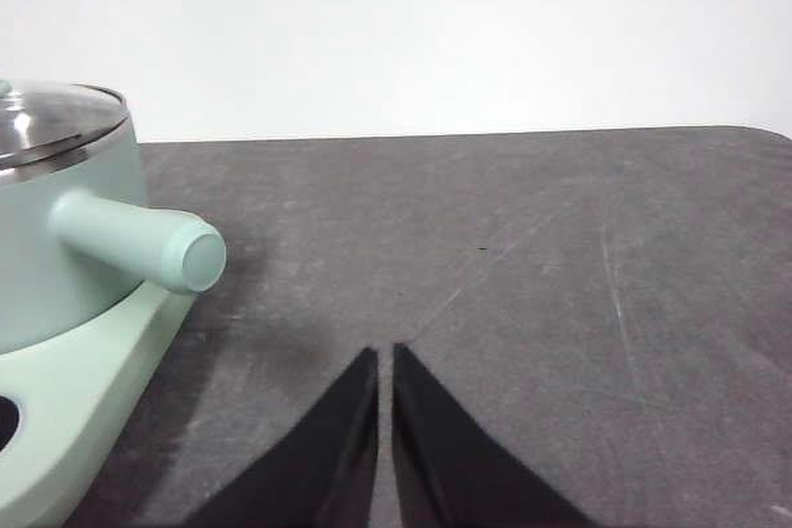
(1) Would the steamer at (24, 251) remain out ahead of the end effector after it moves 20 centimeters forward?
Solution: No.
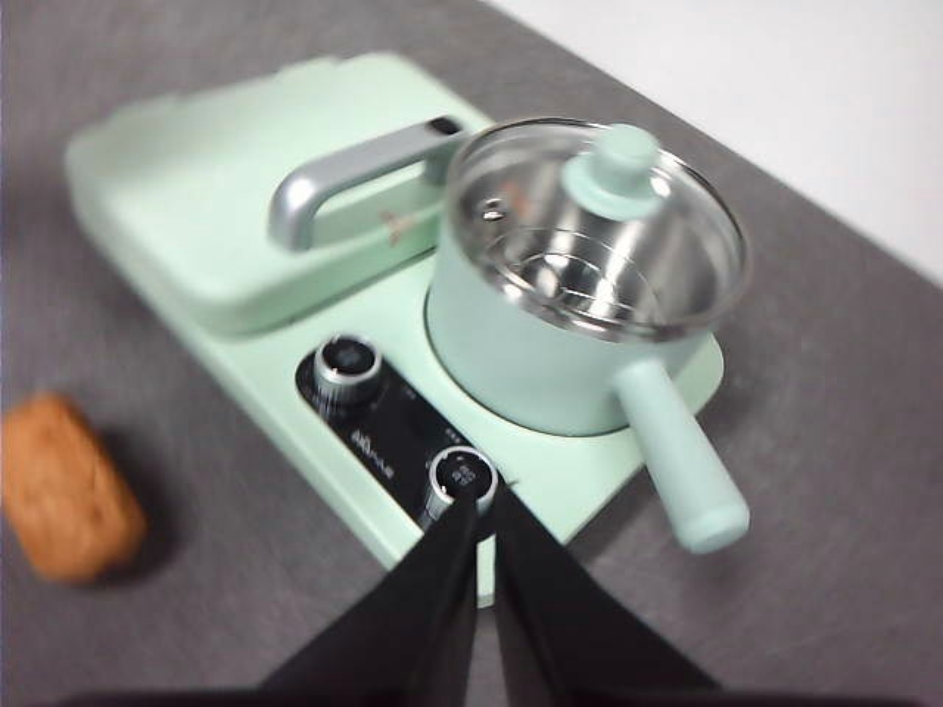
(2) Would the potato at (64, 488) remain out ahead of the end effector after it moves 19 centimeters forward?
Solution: No.
